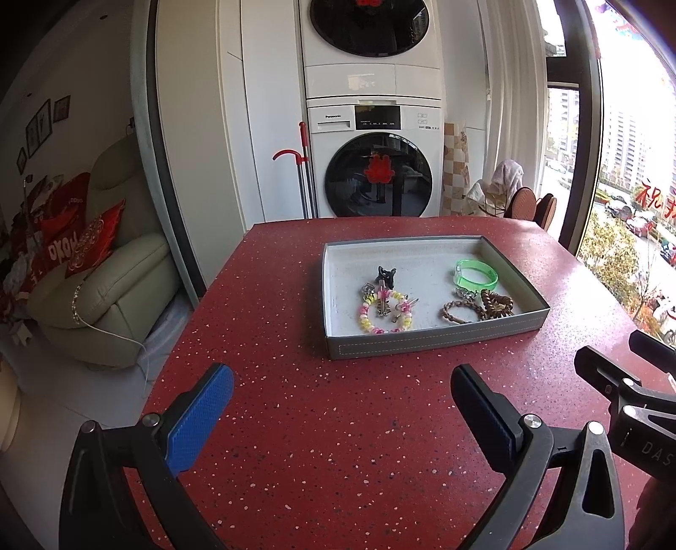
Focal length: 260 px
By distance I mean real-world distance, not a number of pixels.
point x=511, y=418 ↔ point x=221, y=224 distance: 101.8 cm.
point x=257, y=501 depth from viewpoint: 15.3 cm.
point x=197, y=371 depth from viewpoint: 27.0 cm.
